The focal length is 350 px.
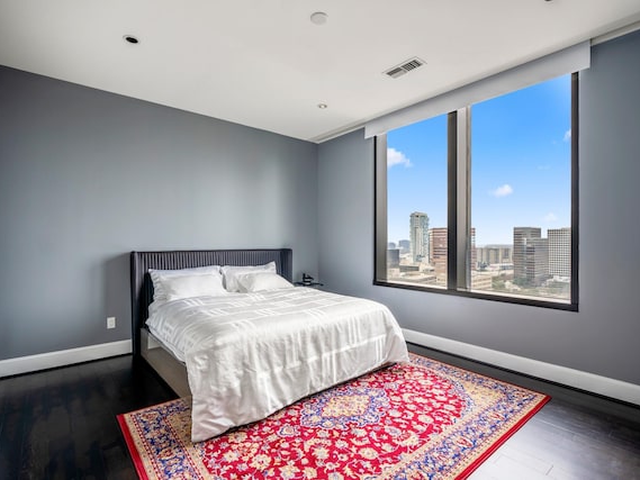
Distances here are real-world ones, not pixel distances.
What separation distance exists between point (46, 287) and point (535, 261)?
4.42m

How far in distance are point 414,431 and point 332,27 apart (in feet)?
8.94

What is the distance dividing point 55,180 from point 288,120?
252 centimetres

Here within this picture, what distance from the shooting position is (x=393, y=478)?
1701mm

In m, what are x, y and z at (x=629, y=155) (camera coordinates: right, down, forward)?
(2.24, -0.61, 2.51)

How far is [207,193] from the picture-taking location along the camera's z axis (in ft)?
13.6

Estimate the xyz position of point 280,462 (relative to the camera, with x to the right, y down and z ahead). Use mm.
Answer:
(-205, 1162, 1810)

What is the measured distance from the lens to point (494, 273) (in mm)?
3391

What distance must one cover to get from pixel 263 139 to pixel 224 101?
102 centimetres

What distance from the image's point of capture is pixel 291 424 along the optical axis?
219cm

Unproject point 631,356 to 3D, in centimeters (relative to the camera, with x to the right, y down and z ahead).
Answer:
(224, 84, 249)

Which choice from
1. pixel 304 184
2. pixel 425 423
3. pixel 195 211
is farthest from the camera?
pixel 304 184

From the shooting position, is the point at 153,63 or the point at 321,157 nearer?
the point at 153,63

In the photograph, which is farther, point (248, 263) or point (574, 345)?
point (248, 263)

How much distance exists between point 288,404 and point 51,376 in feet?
7.13

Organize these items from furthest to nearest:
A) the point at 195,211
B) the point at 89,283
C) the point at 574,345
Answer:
the point at 195,211
the point at 89,283
the point at 574,345

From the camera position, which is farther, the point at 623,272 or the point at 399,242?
the point at 399,242

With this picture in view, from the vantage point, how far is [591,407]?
94.9 inches

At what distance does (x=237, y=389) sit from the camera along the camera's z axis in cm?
213

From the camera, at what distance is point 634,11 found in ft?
7.53

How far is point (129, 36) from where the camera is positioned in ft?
8.32

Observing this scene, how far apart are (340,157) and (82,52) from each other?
3079mm

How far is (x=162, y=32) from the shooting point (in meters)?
2.49
